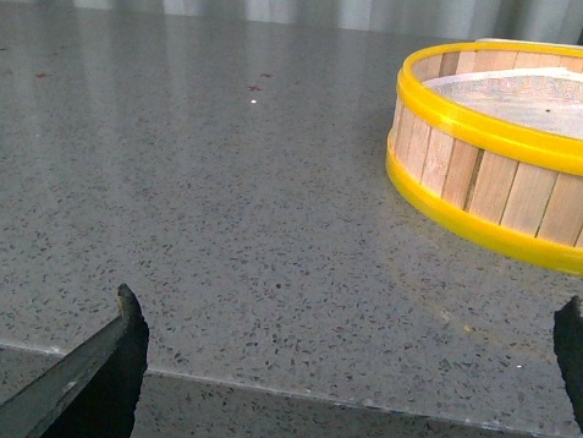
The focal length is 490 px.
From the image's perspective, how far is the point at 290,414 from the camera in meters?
0.177

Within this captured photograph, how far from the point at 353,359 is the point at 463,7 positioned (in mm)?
674

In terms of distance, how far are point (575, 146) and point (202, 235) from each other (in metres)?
0.181

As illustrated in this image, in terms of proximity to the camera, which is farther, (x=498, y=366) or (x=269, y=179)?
(x=269, y=179)

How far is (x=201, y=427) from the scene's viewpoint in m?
0.190

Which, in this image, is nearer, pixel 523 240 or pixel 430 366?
pixel 430 366

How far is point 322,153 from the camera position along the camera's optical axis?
34.9 cm

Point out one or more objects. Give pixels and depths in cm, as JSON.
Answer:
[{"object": "table", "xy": [158, 167], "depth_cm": 32.2}]

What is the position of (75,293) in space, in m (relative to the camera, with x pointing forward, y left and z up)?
(0.214, 0.094, -0.032)

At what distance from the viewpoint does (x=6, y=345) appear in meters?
0.189

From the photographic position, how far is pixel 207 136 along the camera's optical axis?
37.1 cm

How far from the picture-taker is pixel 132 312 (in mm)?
96

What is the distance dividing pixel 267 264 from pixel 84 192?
5.05 inches

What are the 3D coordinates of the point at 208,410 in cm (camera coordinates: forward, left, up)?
(18.5, 3.2, -7.3)

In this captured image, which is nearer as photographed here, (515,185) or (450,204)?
(515,185)

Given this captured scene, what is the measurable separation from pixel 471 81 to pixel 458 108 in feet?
0.543

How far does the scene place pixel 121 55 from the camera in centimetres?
56.6

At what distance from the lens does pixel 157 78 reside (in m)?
0.495
